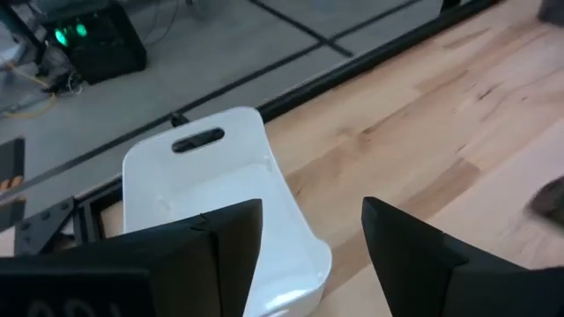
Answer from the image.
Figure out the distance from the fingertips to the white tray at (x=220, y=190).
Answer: 24.2 cm
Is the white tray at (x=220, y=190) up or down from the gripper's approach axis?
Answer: down
